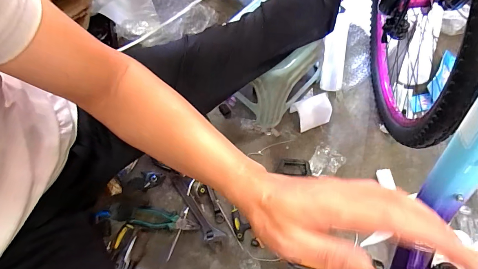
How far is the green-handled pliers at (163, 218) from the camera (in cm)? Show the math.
Edges: (133, 214), (199, 228)
Real span parallel to the image plane ≈ 18.0 cm
Apparent span = √((199 - 133)² + (228 - 214)²) = 67 px
Focal length ≈ 300 px
Depth = focal length × real span / apparent span = 300 × 18.0 / 67 = 80.6 cm
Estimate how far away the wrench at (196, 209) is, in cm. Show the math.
Edges: (171, 178), (219, 240)
Real span parallel to the image plane ≈ 21.7 cm
Apparent span = √((219 - 171)² + (240 - 178)²) = 78 px
Depth = focal length × real span / apparent span = 300 × 21.7 / 78 = 83.5 cm
